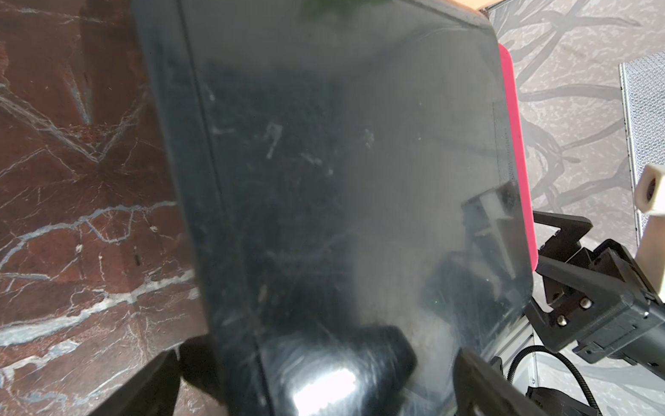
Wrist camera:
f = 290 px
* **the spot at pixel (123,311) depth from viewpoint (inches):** 8
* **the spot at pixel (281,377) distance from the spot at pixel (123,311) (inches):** 7
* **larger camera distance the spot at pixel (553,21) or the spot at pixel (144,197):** spot at pixel (553,21)
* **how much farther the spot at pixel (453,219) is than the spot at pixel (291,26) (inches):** 2
